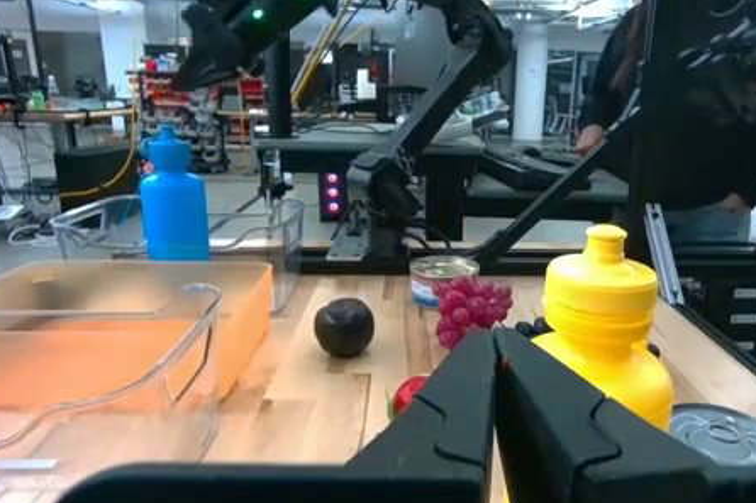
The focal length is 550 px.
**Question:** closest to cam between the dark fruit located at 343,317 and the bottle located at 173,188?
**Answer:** dark fruit

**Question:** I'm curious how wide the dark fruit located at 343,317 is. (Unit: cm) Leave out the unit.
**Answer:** 6

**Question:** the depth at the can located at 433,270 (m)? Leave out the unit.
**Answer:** 0.67

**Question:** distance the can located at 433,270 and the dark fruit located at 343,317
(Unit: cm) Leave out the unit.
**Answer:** 17

